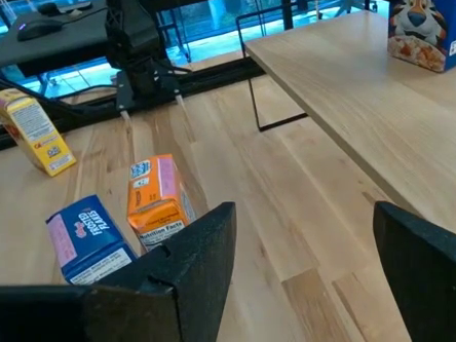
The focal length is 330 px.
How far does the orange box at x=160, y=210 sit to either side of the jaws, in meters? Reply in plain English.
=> To line the gripper up with the orange box at x=160, y=210, it needs to move 0.102 meters to the left.
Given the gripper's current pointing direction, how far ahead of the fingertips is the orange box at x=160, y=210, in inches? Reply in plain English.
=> Moving straight along its axis, the tool tip reaches the level of the orange box at x=160, y=210 after 5.2 inches.
